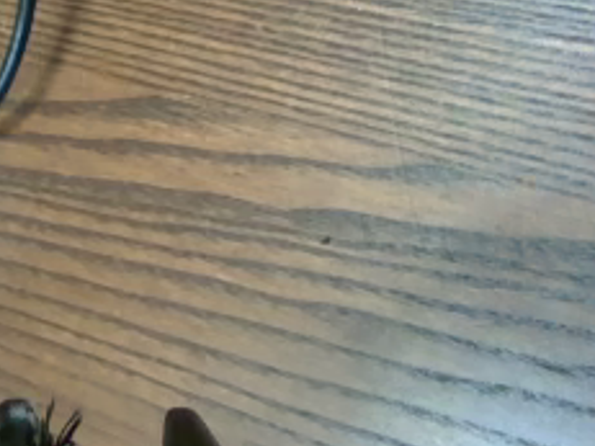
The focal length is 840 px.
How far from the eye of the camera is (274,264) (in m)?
0.217

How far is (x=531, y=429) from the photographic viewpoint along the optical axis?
0.655ft

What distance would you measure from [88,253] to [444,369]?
4.04 inches

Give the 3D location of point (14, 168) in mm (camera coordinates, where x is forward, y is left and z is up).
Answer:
(248, 87, 16)

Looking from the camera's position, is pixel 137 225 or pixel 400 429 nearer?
pixel 400 429

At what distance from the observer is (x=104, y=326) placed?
24.4 centimetres

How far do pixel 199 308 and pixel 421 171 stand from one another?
0.071 m

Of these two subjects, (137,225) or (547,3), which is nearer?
(547,3)

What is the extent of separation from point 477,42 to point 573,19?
18mm

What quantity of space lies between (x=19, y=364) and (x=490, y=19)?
175 millimetres

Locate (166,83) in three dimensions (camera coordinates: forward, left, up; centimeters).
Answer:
(22.0, 3.5, 3.7)

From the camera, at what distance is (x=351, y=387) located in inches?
8.48

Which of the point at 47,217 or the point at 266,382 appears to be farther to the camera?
the point at 47,217

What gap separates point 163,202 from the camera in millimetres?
227

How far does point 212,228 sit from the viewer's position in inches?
8.75

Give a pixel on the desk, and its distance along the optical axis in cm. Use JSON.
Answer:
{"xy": [537, 68], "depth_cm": 18.3}

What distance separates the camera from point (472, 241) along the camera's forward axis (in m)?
0.196

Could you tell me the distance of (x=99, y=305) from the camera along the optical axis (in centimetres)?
24.3
